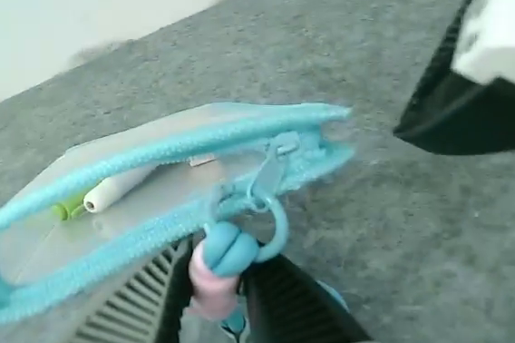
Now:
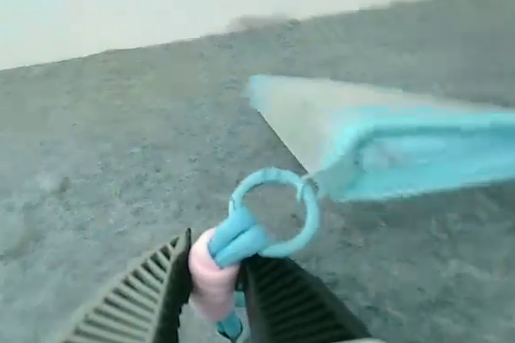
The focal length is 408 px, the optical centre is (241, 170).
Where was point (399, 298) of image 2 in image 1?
hidden
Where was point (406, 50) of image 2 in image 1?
[240, 41]
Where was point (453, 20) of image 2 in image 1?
[274, 3]
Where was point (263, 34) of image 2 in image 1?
[108, 61]
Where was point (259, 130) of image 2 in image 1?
hidden
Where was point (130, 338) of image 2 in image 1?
on the gripper
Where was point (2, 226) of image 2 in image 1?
out of view
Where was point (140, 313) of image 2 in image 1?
on the gripper
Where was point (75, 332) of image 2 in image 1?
on the gripper
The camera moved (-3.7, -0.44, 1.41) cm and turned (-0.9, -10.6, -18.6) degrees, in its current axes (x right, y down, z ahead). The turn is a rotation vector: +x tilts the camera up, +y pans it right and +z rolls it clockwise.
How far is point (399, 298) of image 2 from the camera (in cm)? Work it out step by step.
Match in image 1: hidden, so can't triangulate
Depth by eye ≈ 20.4 cm
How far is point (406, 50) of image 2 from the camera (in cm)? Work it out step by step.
Match in image 1: (240, 41)
Lens distortion: small
With the camera's turn undone = (240, 41) rotated by (0.9, 10.6, 18.6) degrees = (359, 50)
Parallax in x = 359 − 406 = -47 px
Pixels from centre = 359 − 241 = 118 px
Depth = (focal length × move right − pixels from centre × move ahead) / parallax = (408 × (-3.7) − 118 × 1.41) / (-47) = (-1509.6 − 166.38) / (-47) = -1675.98 / (-47) = 35.7 cm
